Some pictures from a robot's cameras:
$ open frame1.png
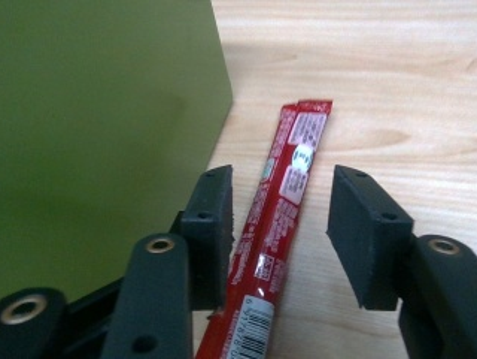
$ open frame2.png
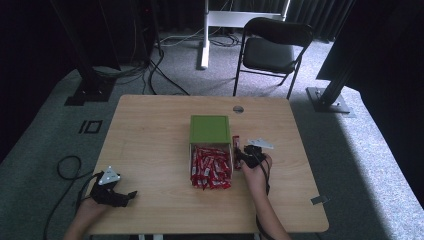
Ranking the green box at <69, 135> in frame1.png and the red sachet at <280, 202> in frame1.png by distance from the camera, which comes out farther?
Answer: The red sachet
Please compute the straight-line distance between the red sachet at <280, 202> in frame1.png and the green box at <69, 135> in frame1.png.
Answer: 3.3 inches
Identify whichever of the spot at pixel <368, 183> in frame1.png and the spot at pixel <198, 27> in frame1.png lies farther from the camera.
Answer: The spot at pixel <198, 27> in frame1.png
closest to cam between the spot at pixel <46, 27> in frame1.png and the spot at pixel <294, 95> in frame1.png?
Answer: The spot at pixel <46, 27> in frame1.png
